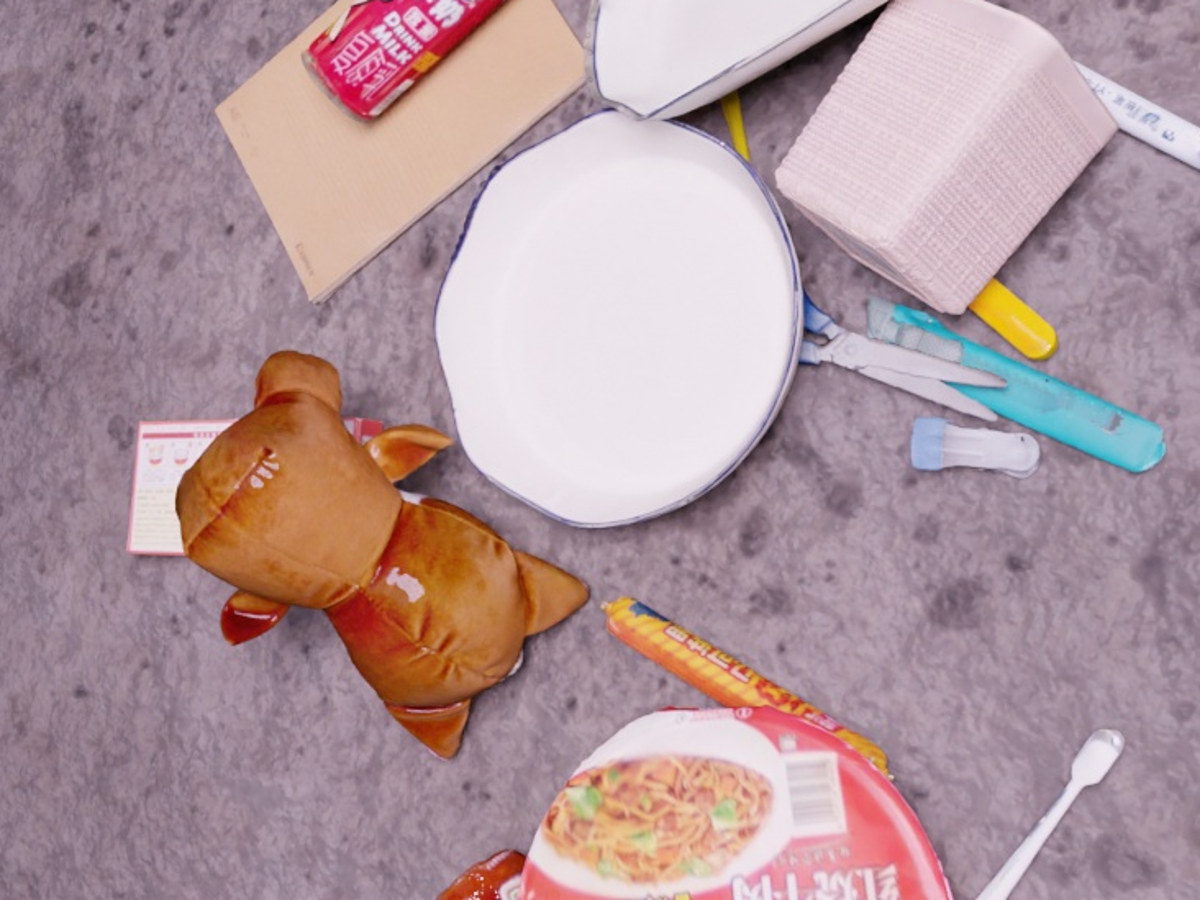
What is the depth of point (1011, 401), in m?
0.677
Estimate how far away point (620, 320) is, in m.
0.719
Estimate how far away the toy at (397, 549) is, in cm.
74.1
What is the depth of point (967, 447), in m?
0.668
